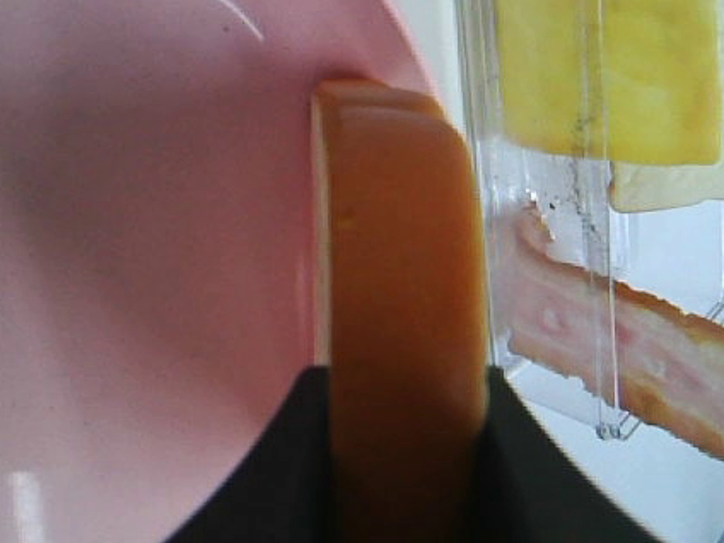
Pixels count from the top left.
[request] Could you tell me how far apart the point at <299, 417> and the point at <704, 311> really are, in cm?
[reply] roughly 31.0 centimetres
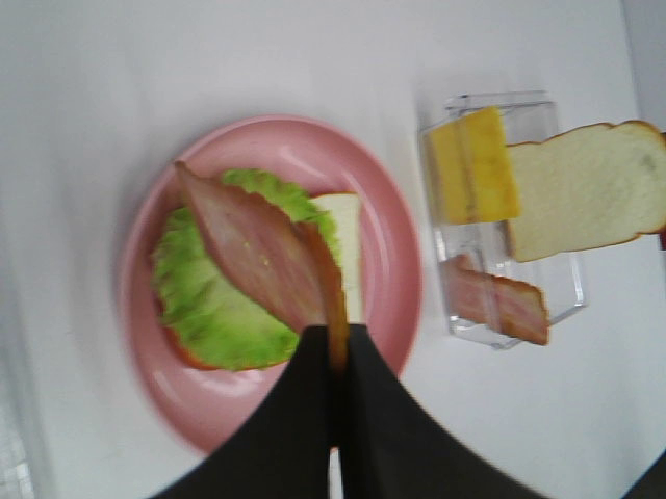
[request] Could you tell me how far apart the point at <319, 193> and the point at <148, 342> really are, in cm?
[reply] roughly 14.7 centimetres
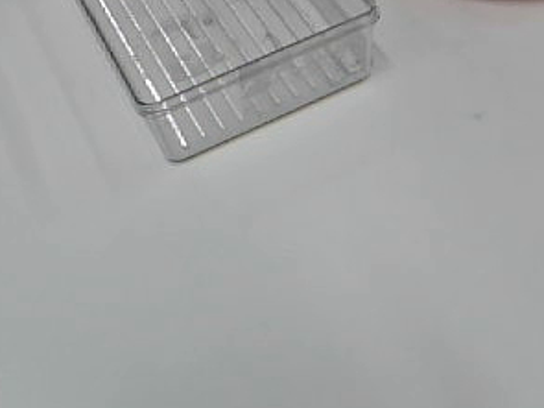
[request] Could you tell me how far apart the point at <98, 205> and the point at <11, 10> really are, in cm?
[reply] roughly 17.4 centimetres
